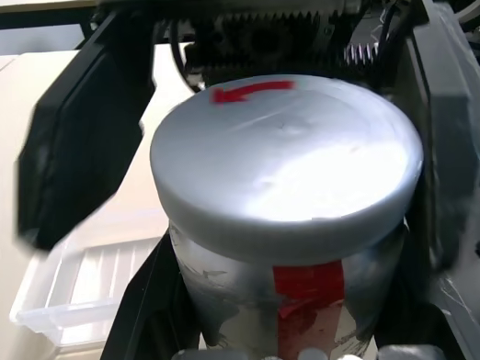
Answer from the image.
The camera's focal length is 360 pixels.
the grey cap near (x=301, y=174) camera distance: 75 millimeters
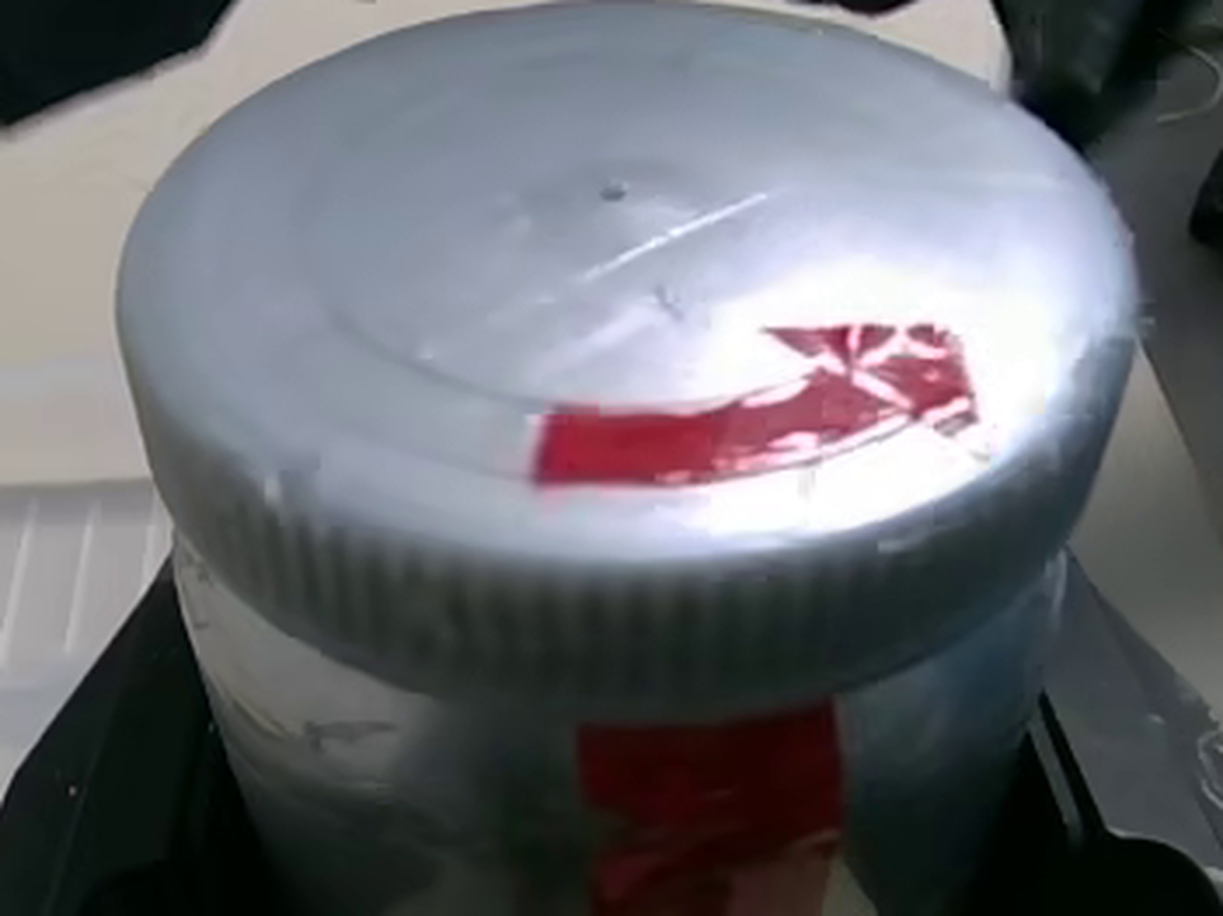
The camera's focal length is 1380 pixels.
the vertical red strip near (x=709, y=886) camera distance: 73 millimeters
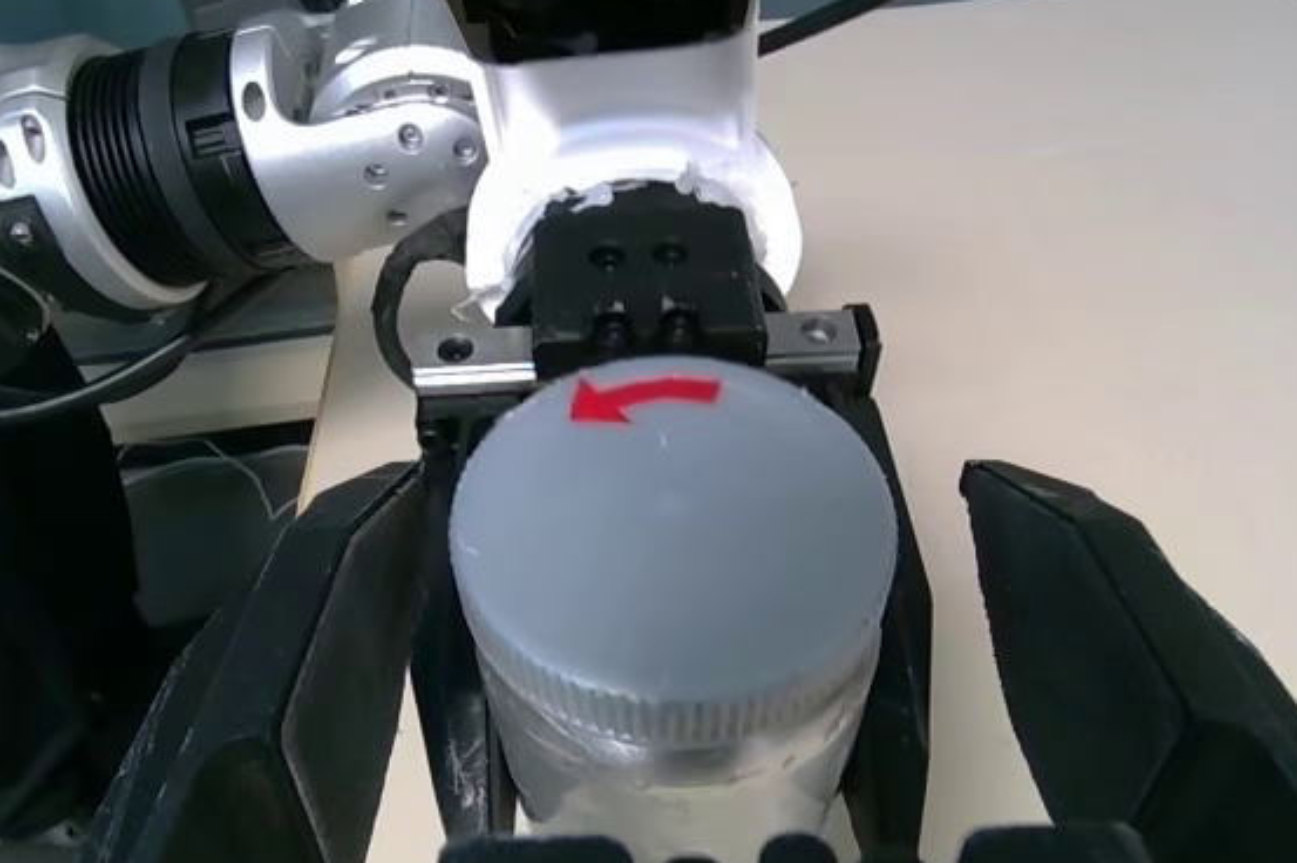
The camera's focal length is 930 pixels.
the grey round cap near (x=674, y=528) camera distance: 104 millimeters
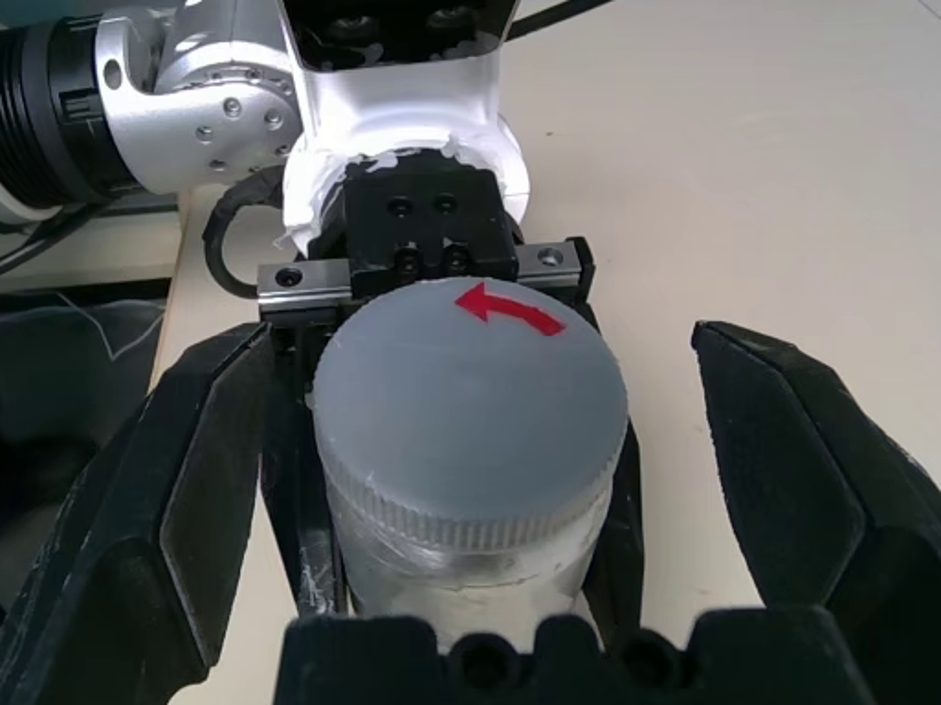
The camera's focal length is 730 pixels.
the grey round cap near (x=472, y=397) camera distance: 120 millimeters
